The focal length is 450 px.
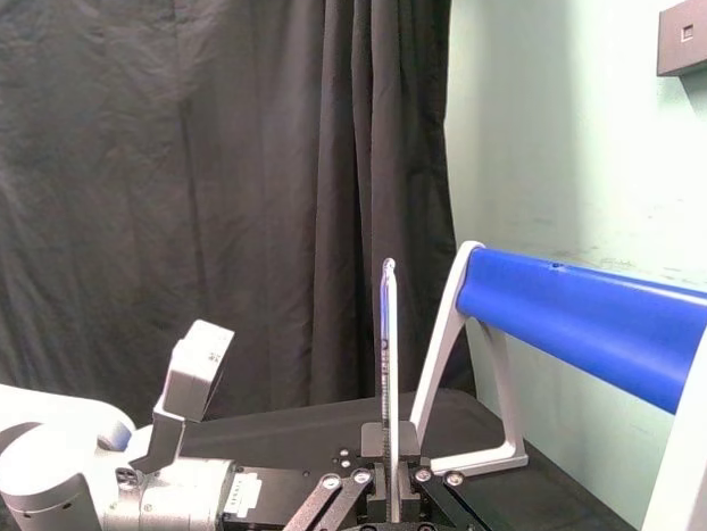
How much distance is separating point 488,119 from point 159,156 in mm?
836

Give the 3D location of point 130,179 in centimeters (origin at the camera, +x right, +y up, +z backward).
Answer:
(-58.1, 22.5, -117.3)

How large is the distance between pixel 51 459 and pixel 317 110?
925 millimetres

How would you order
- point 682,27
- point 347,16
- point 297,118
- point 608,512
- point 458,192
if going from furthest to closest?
point 458,192 → point 297,118 → point 347,16 → point 682,27 → point 608,512

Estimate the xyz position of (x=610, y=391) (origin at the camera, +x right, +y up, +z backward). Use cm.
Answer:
(46.8, -22.9, -79.4)

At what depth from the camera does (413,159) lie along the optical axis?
93.5 centimetres

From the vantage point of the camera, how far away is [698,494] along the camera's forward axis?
0.705 feet

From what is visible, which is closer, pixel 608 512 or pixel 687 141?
pixel 608 512

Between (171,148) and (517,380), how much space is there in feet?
3.423

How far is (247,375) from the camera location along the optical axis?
119.6 centimetres

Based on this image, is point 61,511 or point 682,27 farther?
point 682,27

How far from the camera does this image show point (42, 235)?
1204mm

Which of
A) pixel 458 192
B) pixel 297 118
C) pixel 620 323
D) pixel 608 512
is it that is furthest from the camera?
pixel 458 192

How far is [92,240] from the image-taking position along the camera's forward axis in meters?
1.197

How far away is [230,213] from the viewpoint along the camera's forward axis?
3.811 ft

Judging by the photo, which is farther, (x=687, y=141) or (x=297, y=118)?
(x=297, y=118)

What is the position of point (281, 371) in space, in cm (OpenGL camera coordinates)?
(-18.4, -27.1, -114.5)

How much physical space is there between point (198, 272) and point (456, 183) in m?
0.754

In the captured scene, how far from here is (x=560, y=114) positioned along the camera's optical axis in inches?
33.72

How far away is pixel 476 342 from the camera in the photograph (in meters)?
1.160

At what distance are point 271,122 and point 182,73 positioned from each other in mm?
256

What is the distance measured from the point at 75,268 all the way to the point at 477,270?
1151 mm

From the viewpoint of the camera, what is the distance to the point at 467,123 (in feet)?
3.917
